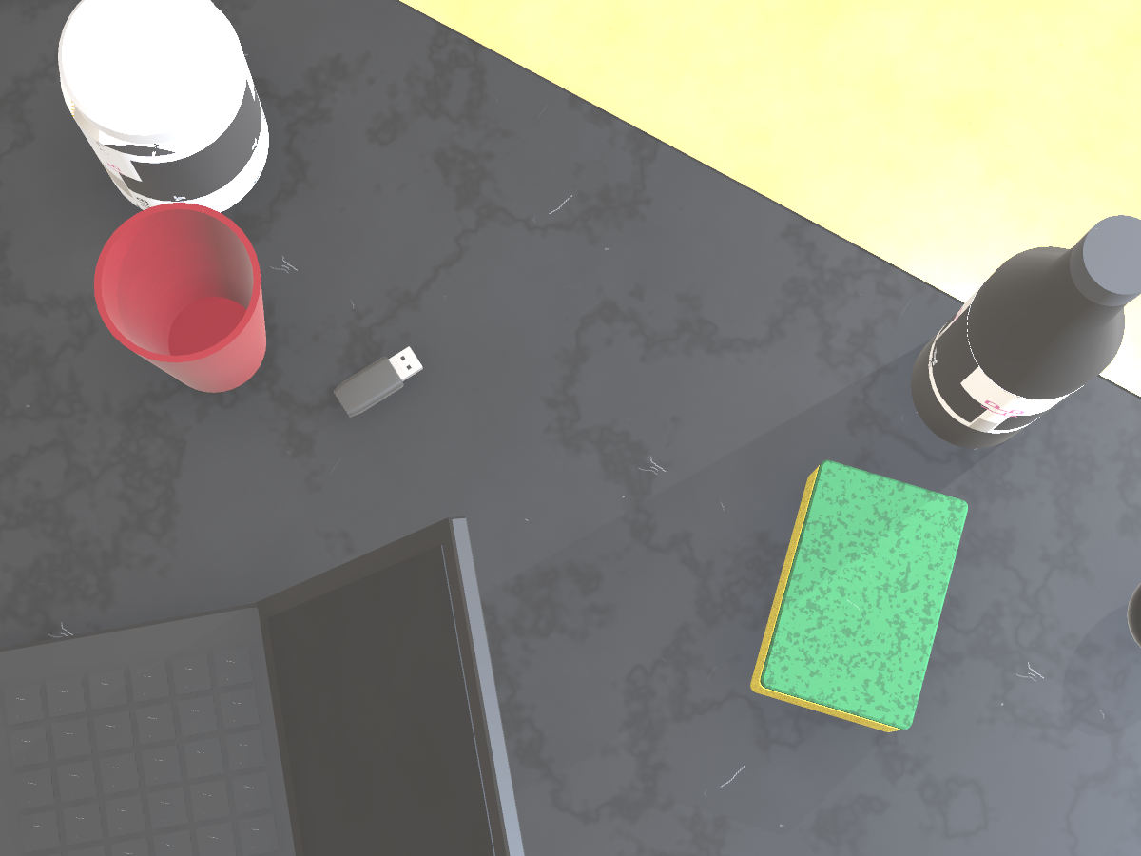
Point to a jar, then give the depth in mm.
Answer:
(164, 100), 825 mm

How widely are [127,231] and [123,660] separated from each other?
0.20 m

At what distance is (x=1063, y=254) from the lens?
2.465 ft

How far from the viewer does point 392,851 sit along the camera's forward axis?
0.80 metres

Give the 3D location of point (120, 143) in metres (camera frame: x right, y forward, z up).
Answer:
(-0.193, 0.839, 0.122)

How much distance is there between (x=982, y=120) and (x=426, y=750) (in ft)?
3.29

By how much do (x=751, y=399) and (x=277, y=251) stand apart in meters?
0.24

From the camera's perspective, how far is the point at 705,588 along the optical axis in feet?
3.00

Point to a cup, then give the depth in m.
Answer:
(184,295), 0.917 m

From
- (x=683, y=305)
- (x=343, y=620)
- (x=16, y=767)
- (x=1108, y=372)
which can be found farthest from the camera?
(x=1108, y=372)

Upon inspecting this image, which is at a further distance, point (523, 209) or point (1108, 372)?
point (1108, 372)

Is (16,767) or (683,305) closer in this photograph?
(16,767)

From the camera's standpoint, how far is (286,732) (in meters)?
0.87

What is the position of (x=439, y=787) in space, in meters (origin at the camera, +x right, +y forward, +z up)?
(-0.051, 0.761, -0.140)

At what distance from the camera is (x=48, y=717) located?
0.88 metres

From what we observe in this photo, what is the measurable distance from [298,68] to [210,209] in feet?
0.51

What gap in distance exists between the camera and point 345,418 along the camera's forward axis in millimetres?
925

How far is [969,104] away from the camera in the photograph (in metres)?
1.61

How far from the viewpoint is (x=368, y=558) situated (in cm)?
80.2
